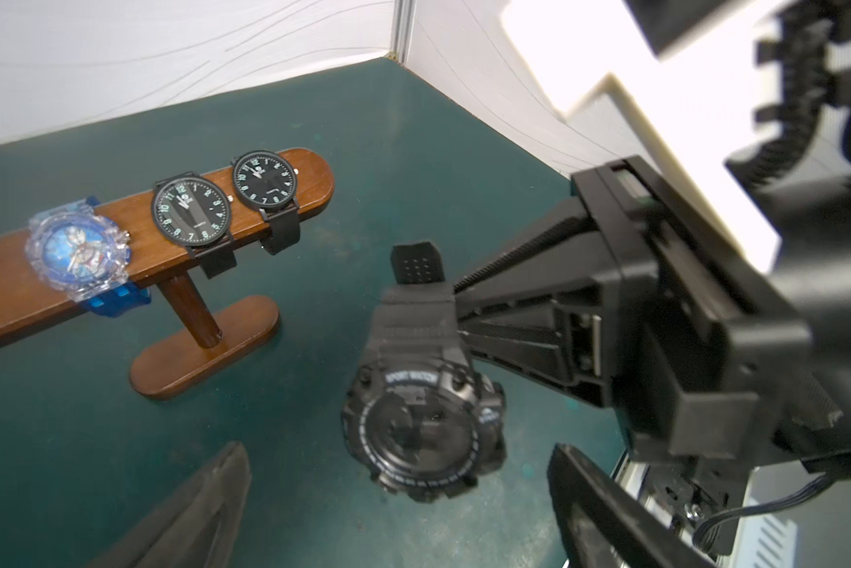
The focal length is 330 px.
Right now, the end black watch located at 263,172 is 18.6 cm from the gripper tips.
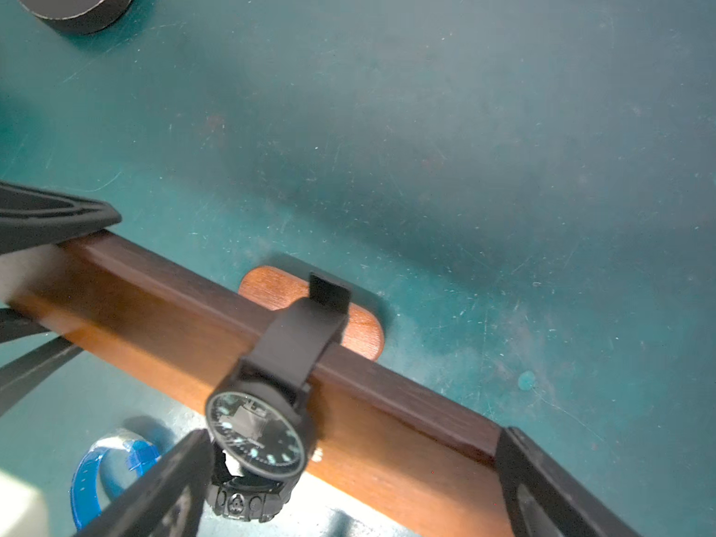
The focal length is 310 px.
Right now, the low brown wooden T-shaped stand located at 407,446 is 2.0 cm from the gripper tips.
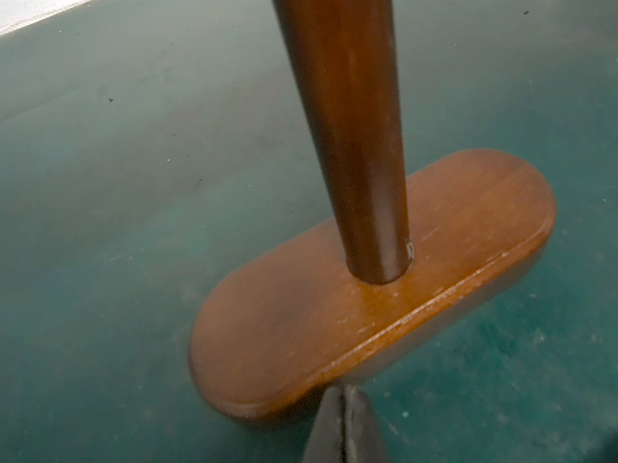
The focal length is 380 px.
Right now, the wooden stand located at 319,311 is 2.5 cm from the gripper tips.
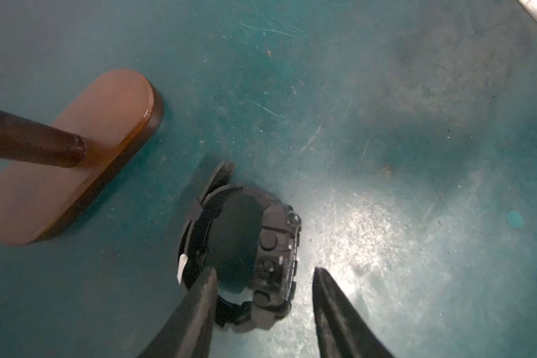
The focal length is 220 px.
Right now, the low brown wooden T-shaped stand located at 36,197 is 17.9 cm from the gripper tips.
